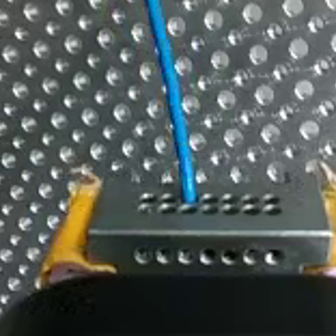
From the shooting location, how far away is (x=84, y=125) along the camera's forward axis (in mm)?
370

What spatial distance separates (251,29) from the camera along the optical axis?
0.322 metres

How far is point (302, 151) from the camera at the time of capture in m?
0.343

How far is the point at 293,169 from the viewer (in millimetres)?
348

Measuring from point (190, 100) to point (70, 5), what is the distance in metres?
0.082

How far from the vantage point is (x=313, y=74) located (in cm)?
32.5

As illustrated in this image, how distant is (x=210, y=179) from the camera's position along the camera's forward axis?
36.7 cm

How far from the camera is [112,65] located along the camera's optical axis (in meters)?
0.352

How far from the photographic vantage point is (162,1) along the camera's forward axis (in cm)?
32.9

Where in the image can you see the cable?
[169,63]

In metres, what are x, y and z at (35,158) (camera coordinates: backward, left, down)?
(-0.392, 0.078, -0.006)

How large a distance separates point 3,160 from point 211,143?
0.130 m

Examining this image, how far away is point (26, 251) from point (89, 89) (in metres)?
0.116

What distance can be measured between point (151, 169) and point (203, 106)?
0.049 m

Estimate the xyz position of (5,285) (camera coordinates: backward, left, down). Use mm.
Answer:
(-425, 104, 76)

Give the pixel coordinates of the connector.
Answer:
[205, 229]
